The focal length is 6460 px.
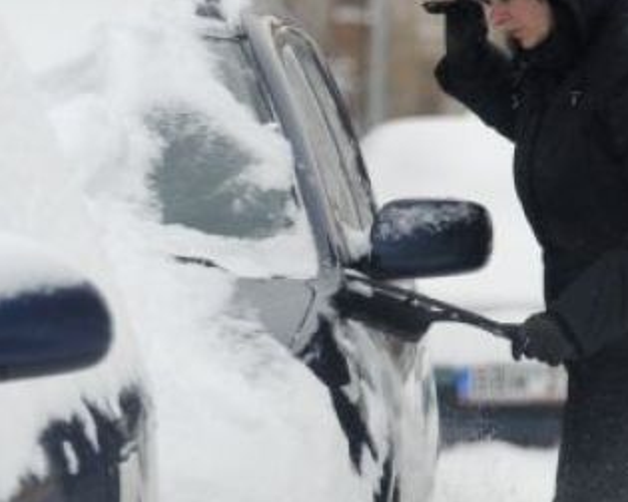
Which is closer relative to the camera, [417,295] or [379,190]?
[417,295]

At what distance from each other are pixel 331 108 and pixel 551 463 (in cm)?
960

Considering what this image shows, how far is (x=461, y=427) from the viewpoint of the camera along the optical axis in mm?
24040

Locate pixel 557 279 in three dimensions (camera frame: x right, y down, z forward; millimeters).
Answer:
(462, 55, 12273)

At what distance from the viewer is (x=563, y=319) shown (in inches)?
460

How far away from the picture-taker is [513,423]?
24.3m

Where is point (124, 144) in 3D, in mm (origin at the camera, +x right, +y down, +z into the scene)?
(-361, -204, 12327)

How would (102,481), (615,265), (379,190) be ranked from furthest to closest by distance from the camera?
(379,190), (615,265), (102,481)

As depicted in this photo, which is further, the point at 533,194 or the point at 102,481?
the point at 533,194

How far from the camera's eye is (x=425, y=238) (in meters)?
11.9

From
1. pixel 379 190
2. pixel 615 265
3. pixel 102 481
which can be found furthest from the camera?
pixel 379 190

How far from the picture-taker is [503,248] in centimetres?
2606

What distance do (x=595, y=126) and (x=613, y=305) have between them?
0.46 m

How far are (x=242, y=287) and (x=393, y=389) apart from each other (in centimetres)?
61

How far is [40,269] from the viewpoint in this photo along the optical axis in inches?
272

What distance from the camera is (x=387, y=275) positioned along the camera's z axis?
39.3 ft

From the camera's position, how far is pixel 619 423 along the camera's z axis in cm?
1218

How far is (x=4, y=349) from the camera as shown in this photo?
671 centimetres

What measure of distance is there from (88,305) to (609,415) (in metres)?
5.40

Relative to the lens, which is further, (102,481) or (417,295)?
(417,295)

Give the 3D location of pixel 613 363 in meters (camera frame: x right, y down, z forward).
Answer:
(0.56, 0.21, 12.17)

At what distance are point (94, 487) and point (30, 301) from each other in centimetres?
123

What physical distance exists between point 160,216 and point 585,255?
80cm
